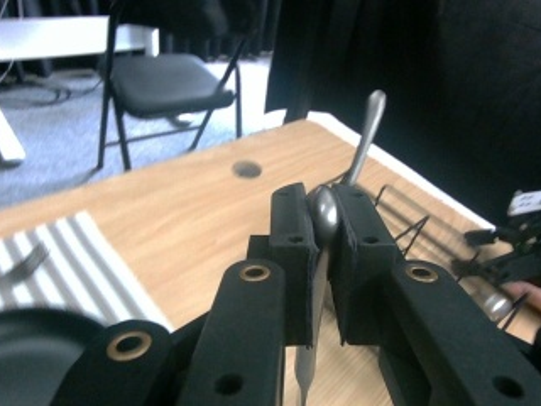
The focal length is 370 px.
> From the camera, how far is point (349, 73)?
1.648 m, roughly.
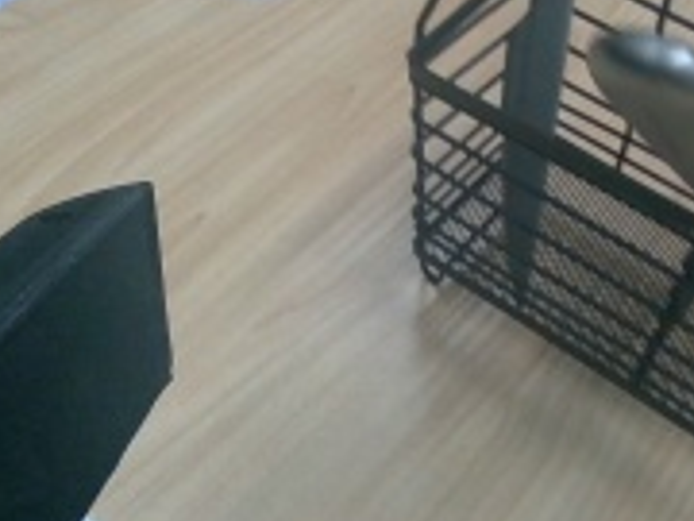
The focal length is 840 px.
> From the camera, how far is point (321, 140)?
0.384 m, roughly.
